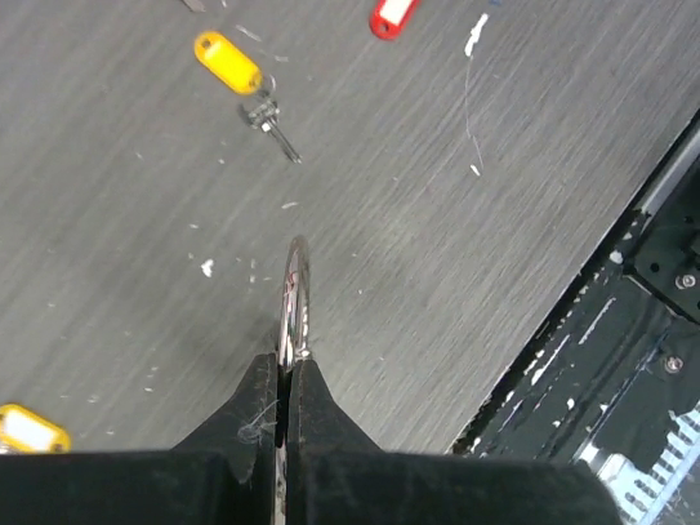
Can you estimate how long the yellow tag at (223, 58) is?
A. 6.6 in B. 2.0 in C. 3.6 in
B
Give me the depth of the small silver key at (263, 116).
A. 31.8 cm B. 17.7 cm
A
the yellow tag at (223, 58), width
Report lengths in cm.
2.1 cm.
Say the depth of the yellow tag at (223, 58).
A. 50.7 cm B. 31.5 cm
B
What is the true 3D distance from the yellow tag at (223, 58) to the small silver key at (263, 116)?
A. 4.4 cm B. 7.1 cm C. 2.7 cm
A
